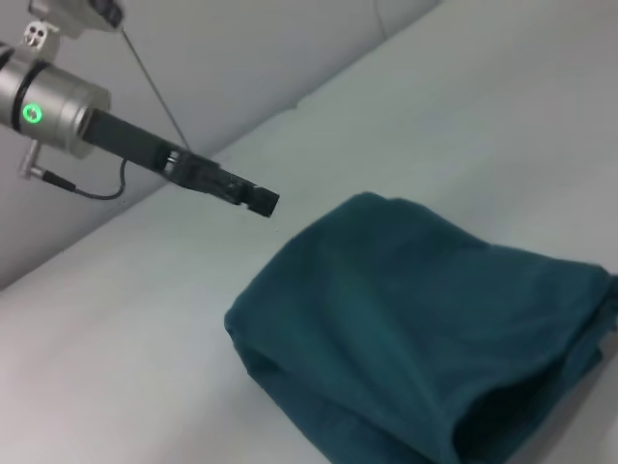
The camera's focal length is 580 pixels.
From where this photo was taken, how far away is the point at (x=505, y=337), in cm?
Approx. 40.6 centimeters
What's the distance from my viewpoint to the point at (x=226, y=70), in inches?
Approx. 33.2 inches
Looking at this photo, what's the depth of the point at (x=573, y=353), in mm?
Approx. 377 millimeters
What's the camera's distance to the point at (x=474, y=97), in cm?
Approx. 71.5 centimeters
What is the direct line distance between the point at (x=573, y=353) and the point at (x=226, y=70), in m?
Approx. 0.631 meters
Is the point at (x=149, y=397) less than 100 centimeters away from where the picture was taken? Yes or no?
Yes
